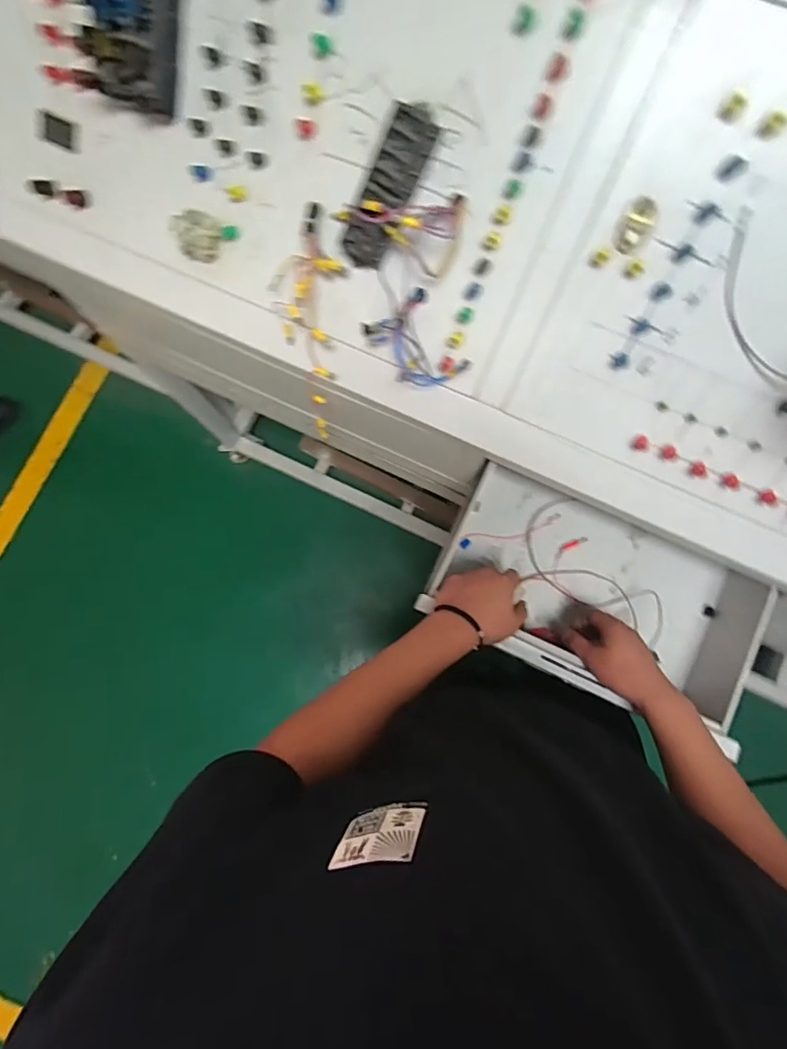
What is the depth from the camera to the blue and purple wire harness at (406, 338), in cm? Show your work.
Edge pixels: (413, 288), (465, 372)
Real size across the view ≈ 10.8 cm
Apparent size = √((465 − 413)² + (372 − 288)²) = 99 px
Focal length ≈ 510 px
Distance = focal length × real size ÷ apparent size = 510 × 10.8 ÷ 99 = 55.6 cm
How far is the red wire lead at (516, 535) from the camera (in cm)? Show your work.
Edge pixels: (459, 544), (561, 518)
Real size across the view ≈ 15.3 cm
Apparent size = √((561 − 459)² + (544 − 518)²) = 105 px
Distance = focal length × real size ÷ apparent size = 510 × 15.3 ÷ 105 = 74.3 cm
